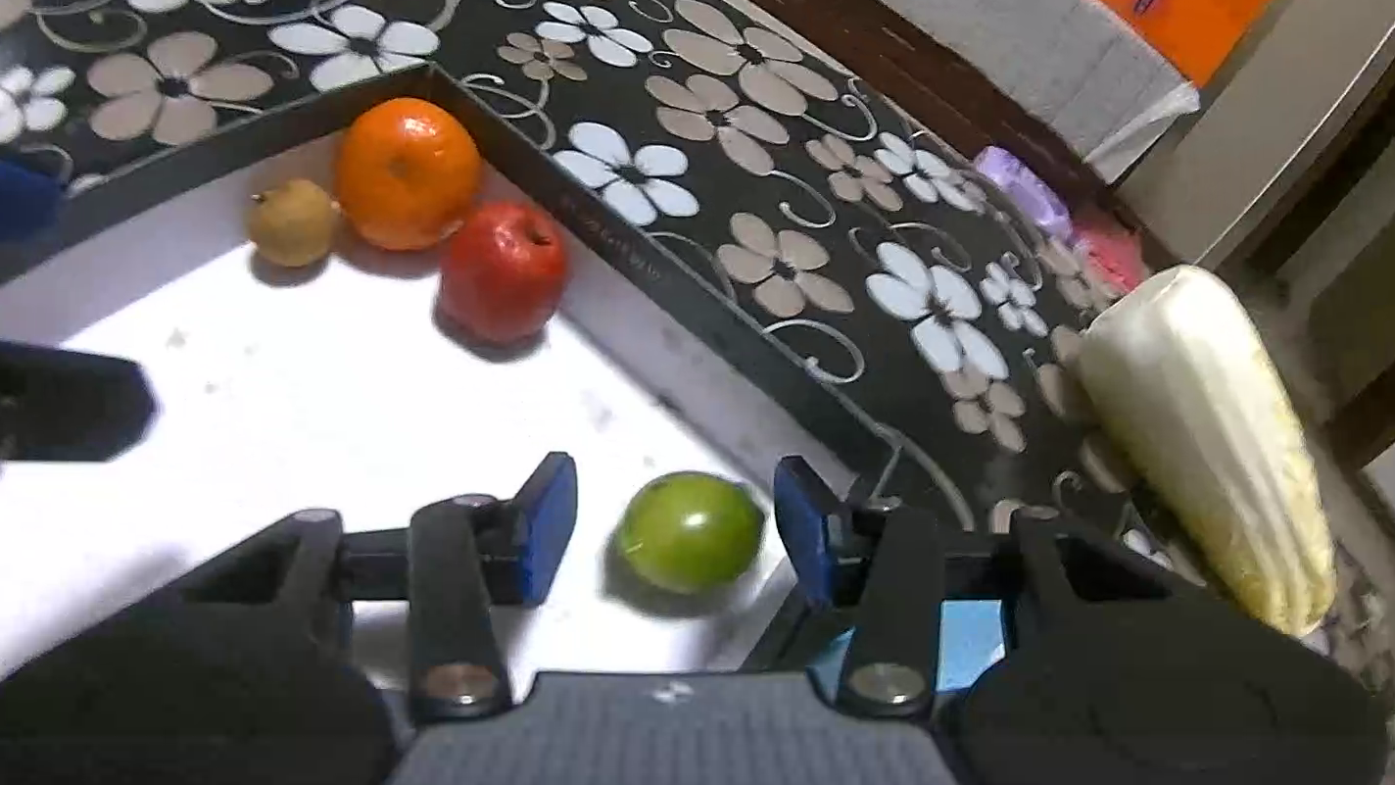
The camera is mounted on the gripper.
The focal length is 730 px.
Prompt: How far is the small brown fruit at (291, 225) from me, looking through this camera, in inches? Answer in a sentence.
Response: Relative to the camera, the small brown fruit at (291, 225) sits at a depth of 6.8 in.

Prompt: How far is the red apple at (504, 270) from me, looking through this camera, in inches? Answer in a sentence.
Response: Relative to the camera, the red apple at (504, 270) sits at a depth of 7.1 in.

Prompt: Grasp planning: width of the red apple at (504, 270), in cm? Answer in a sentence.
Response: The breadth of the red apple at (504, 270) is about 3.2 cm.

